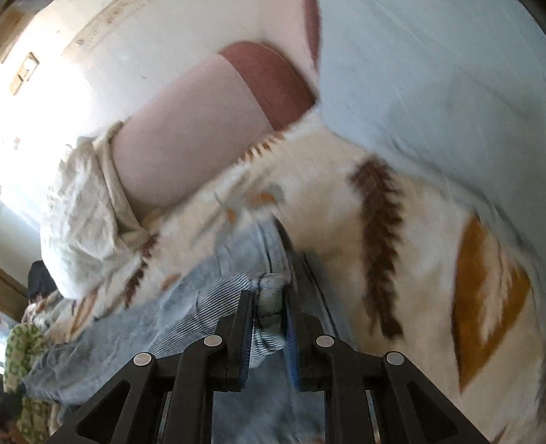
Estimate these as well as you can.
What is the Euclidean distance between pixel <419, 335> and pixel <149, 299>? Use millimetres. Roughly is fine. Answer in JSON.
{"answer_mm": 344}
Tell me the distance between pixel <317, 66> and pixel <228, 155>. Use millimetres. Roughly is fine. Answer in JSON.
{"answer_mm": 252}
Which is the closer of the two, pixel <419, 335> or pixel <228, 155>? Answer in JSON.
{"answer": "pixel <419, 335>"}
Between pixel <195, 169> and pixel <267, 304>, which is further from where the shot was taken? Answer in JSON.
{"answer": "pixel <195, 169>"}
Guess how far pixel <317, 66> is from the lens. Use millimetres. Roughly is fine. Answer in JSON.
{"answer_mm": 364}
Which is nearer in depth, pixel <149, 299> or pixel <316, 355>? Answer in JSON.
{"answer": "pixel <316, 355>"}
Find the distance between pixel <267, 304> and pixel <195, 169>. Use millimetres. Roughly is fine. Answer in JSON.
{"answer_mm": 384}
